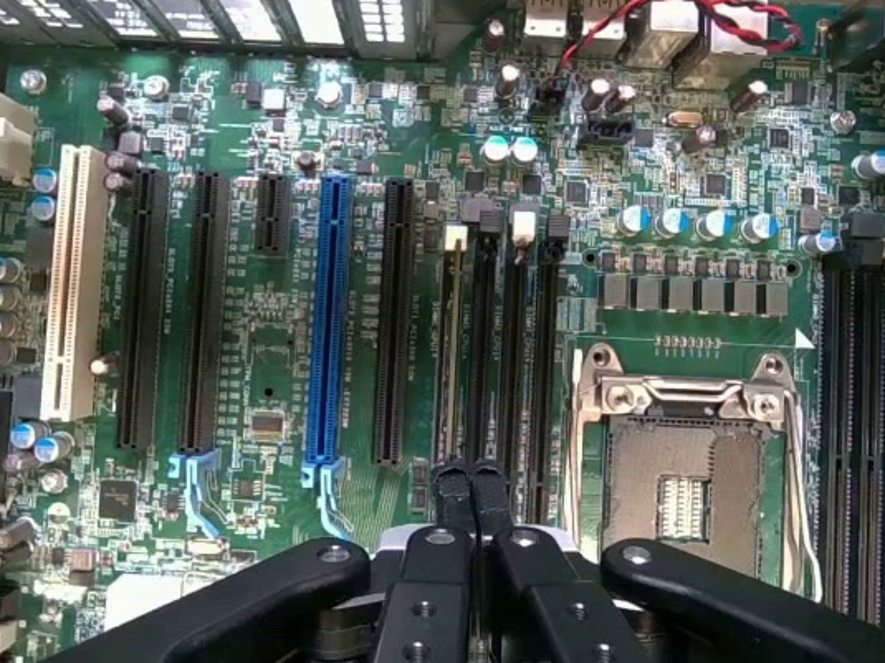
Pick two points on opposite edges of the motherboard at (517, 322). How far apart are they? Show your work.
True size ≈ 26.7 cm
Edge pixels: (8, 356), (822, 302)
Size in the image = √((822 - 8)² + (356 - 302)²) = 816 px
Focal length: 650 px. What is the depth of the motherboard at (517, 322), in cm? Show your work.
Distance = focal length · true size / size in the image = 650 · 26.7 / 816 = 21.3 cm
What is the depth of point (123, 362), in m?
0.20
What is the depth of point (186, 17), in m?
0.20
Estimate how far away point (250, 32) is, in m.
0.21
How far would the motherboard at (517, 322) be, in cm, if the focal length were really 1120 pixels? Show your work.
Distance = focal length · true size / size in the image = 1120 · 26.7 / 816 = 36.6 cm
